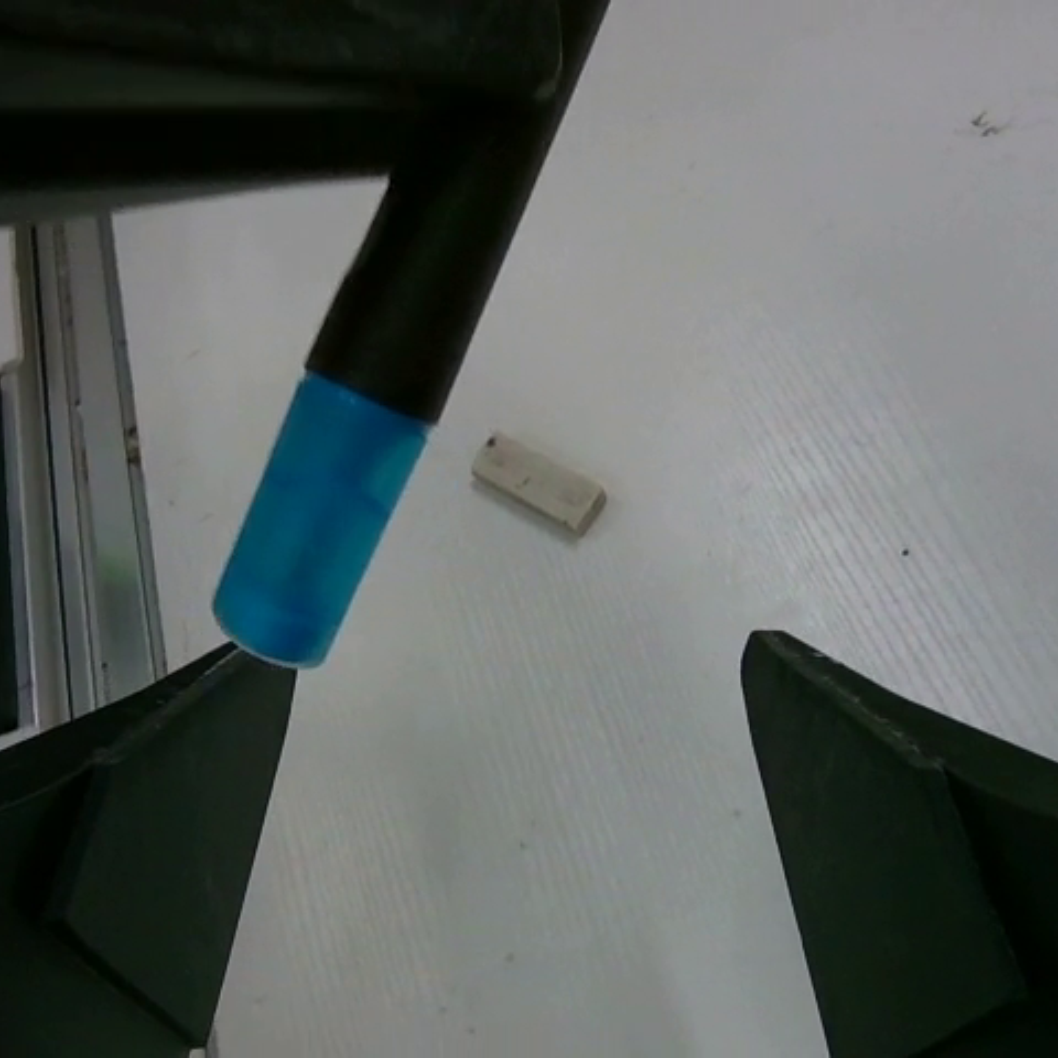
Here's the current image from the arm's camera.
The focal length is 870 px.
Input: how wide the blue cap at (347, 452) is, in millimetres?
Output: Around 15 mm.
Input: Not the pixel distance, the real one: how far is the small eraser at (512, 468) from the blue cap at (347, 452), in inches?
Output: Around 9.9 in.
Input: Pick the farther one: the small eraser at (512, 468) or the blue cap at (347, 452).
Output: The small eraser.
